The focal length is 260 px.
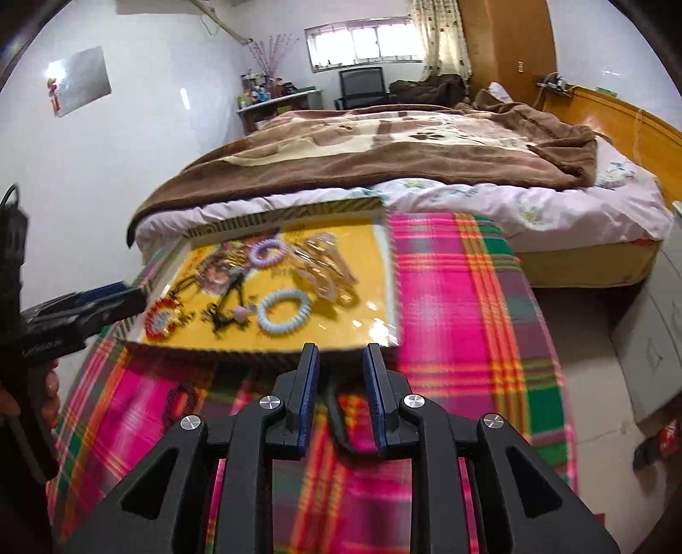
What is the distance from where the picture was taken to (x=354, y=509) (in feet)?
0.408

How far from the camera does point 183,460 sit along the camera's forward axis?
1.88 inches

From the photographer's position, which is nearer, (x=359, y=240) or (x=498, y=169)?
(x=359, y=240)

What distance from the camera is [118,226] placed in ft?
3.439

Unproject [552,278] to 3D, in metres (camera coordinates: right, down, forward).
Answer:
(0.547, -0.020, 0.510)

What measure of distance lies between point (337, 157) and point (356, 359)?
0.715 meters

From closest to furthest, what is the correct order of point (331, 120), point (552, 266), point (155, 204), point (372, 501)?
point (372, 501) < point (552, 266) < point (155, 204) < point (331, 120)

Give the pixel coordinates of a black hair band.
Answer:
[338,421]

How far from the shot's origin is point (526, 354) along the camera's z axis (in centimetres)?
17.7

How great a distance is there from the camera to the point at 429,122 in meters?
1.041

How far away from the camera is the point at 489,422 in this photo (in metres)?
0.062

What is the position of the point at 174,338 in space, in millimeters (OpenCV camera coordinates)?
(-190, 60, 255)

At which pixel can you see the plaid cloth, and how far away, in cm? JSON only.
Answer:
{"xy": [460, 298], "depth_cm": 23.6}

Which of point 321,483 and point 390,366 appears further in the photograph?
point 390,366

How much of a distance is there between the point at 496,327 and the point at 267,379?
207 millimetres

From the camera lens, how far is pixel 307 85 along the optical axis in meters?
2.071

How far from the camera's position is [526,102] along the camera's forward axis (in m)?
1.131

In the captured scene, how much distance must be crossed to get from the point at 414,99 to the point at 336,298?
7.277ft

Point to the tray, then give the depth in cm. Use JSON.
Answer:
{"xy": [273, 219], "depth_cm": 37.0}

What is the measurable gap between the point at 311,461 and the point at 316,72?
114.92 inches
